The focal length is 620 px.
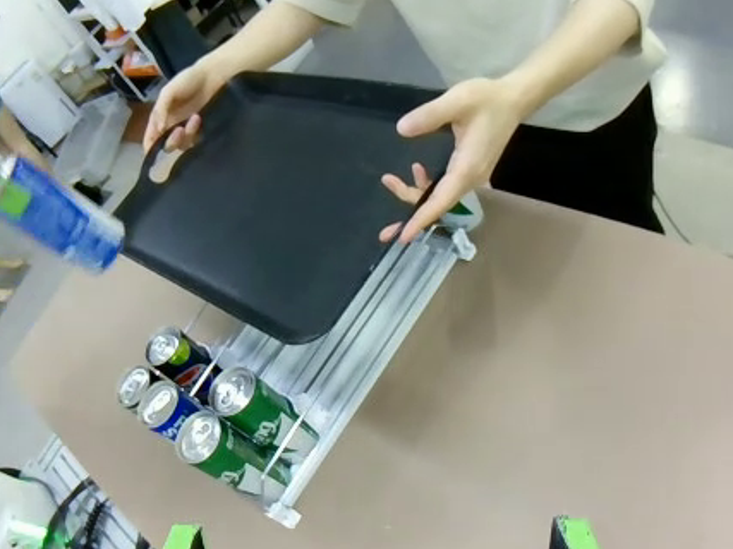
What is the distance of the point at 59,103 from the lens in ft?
11.982

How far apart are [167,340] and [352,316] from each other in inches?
8.62

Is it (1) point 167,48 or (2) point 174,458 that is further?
(1) point 167,48

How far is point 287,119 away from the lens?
71.1 cm

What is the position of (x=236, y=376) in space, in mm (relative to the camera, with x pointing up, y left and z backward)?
(-95, 123, -575)

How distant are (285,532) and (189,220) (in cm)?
35.8

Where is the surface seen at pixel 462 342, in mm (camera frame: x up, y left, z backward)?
(-72, -103, -663)

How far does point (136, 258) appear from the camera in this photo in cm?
69.9

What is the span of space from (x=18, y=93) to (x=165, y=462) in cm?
361.7

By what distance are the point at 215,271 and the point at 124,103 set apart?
3307mm

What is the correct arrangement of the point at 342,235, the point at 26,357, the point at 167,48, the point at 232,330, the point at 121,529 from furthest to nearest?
the point at 167,48, the point at 26,357, the point at 121,529, the point at 232,330, the point at 342,235

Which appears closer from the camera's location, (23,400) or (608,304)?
(608,304)

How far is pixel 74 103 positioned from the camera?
152.05 inches

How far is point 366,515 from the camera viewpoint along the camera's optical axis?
1.934ft

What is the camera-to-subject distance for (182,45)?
2.509 meters

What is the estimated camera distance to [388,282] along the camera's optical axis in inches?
29.53

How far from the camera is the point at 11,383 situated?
2.619m

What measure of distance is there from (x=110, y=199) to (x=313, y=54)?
128.5 centimetres

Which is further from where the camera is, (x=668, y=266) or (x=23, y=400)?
(x=23, y=400)

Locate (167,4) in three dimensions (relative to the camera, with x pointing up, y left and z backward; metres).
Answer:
(1.148, 0.836, -2.384)

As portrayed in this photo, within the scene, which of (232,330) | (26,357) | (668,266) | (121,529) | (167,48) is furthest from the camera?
(167,48)

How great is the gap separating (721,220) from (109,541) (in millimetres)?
1711

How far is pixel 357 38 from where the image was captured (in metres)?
2.982
